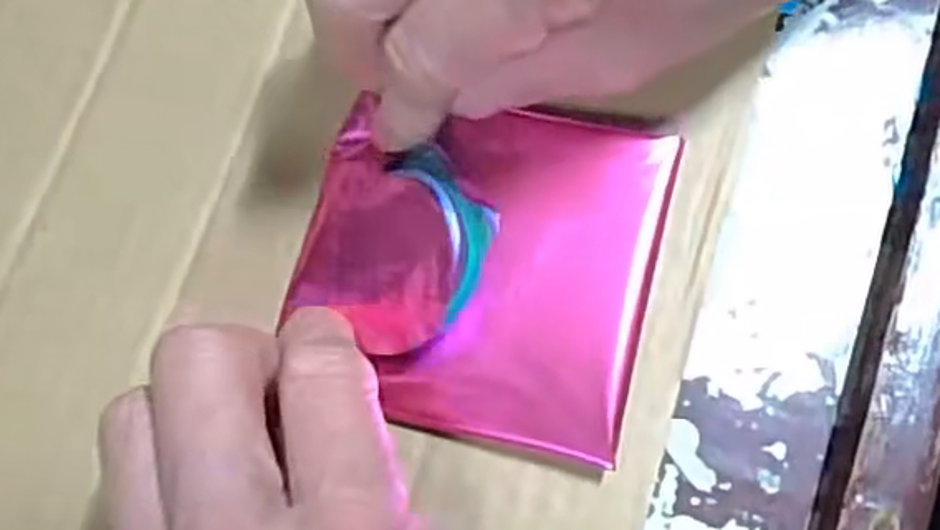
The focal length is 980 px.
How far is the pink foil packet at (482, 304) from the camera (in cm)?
25.4
